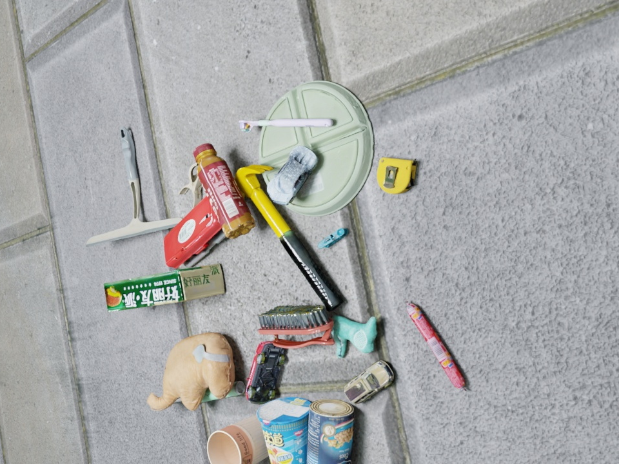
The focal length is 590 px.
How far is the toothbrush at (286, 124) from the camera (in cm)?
99.8
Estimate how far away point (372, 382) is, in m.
0.932
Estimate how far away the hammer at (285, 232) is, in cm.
102.2
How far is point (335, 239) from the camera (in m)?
0.976
